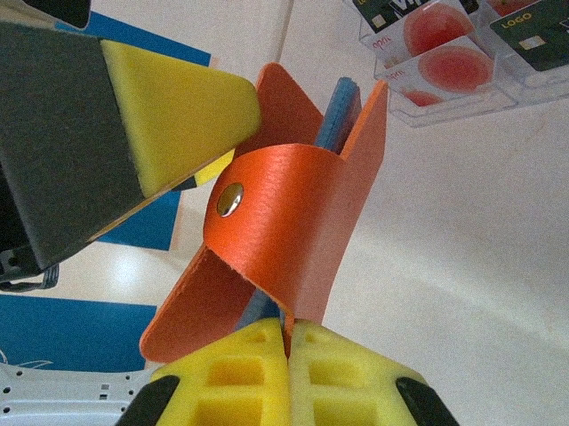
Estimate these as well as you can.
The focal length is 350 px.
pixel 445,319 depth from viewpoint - 10.0 inches
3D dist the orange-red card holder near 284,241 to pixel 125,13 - 28.5 inches
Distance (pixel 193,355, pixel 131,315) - 28.1 inches
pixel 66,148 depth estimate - 3.1 inches
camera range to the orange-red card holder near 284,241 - 3.1 inches
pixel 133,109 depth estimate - 3.0 inches
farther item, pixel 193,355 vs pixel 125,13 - pixel 125,13
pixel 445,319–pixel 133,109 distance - 10.0 inches
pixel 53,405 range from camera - 14.5 inches
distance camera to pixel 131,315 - 27.6 inches
